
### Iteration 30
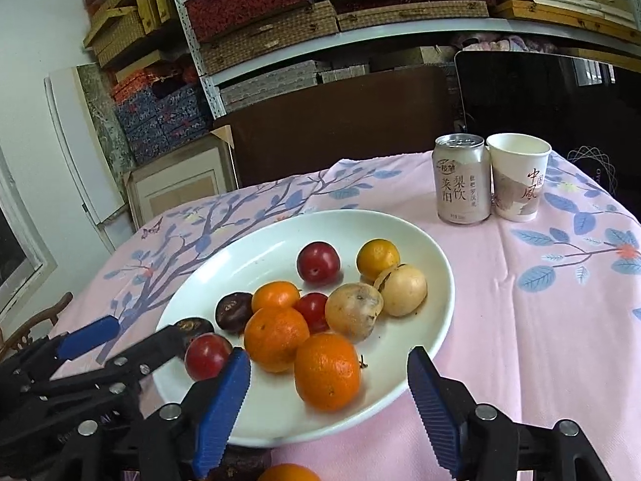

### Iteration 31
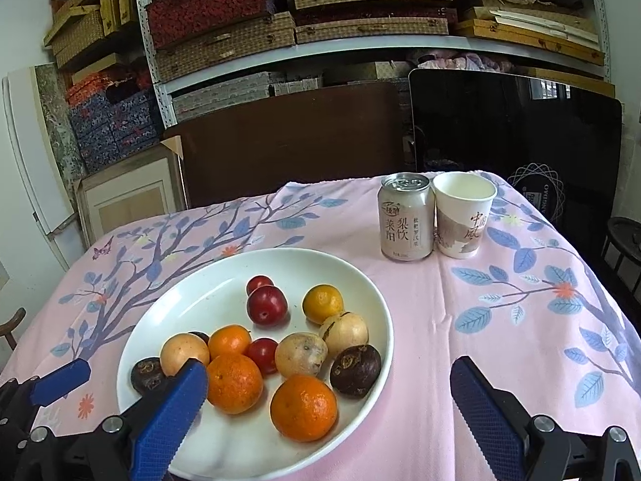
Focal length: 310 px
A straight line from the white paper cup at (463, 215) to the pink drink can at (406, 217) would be 6 cm long.
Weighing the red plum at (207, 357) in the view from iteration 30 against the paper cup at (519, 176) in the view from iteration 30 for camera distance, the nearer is the red plum.
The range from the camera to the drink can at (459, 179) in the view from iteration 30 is 28 cm.
